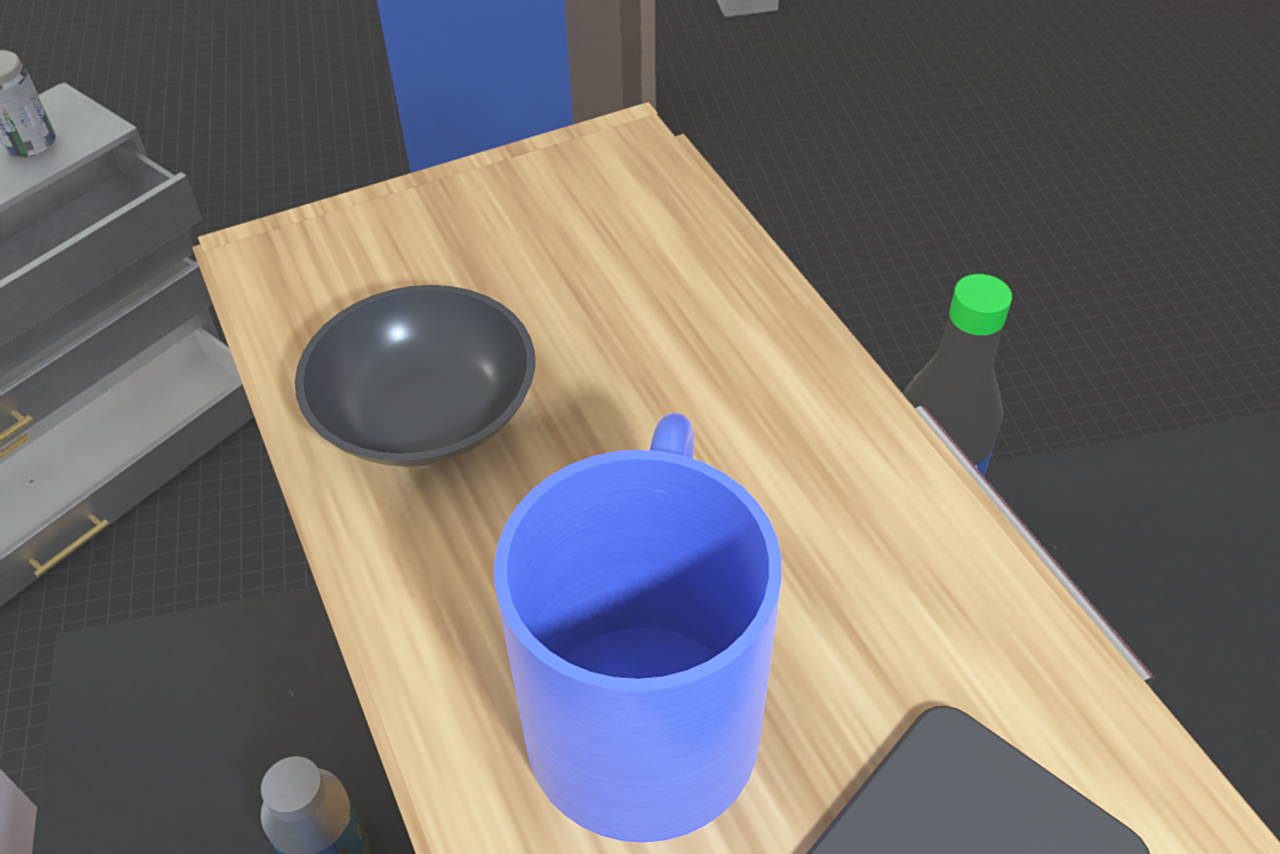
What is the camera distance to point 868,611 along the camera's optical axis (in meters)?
0.383

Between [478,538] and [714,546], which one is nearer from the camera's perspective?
[714,546]

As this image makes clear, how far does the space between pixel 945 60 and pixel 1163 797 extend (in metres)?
2.742

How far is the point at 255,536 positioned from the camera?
6.556ft

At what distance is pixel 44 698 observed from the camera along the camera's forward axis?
1.814 metres

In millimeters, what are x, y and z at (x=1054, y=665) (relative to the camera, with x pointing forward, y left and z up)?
(370, -126, -72)

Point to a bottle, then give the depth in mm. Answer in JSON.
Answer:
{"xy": [309, 811], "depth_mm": 625}

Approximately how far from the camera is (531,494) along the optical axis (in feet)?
1.004

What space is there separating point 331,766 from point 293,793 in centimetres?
11.4

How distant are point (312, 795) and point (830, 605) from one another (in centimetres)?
35.4

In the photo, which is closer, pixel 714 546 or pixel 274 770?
pixel 714 546

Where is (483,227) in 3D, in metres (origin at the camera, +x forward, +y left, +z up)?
(0.505, 0.065, 0.083)

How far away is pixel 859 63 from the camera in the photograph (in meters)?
2.846

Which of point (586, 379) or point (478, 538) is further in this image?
point (586, 379)

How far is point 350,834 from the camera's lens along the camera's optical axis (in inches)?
26.03

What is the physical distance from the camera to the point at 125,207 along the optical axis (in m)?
1.767

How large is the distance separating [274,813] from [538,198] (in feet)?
1.129

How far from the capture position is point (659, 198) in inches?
20.29
